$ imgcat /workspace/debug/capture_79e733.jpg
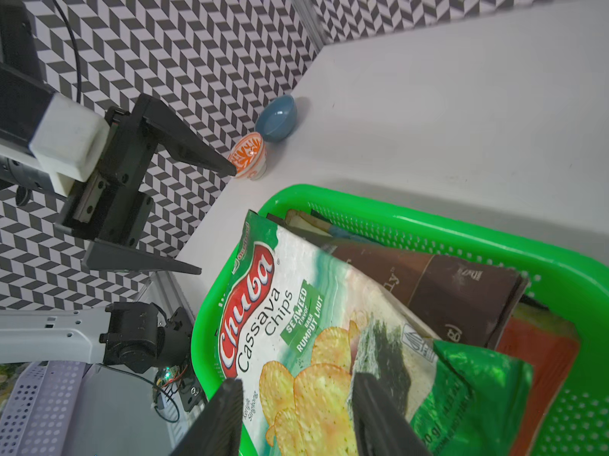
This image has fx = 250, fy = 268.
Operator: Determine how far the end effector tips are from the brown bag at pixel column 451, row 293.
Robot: 14.0 cm.
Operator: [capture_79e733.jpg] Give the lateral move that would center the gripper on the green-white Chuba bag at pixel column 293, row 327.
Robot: 0.9 cm to the right.
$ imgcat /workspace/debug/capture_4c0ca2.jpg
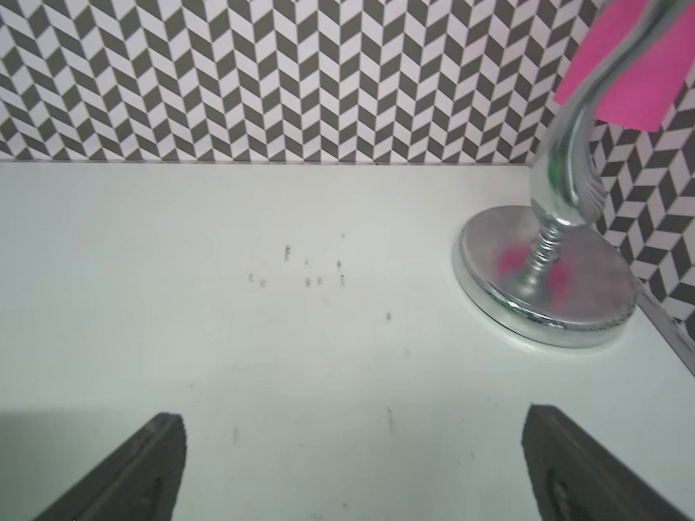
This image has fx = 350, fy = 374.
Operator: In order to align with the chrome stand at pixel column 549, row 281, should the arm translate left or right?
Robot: Right.
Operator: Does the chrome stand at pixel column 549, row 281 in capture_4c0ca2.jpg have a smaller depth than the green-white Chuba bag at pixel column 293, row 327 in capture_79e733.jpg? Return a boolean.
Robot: False
